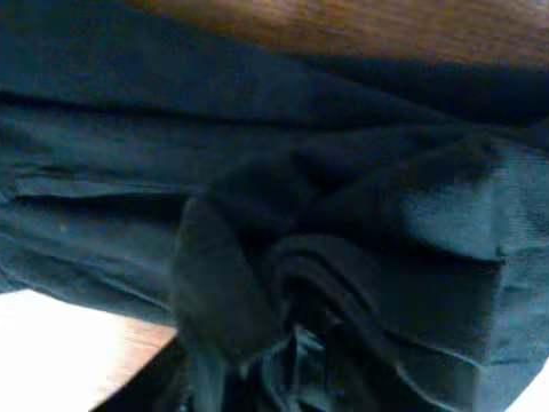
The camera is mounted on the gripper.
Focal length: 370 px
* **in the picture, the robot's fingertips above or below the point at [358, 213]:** below
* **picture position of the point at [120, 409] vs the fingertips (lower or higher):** lower
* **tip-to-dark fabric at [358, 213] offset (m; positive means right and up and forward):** +0.026, +0.025, +0.023
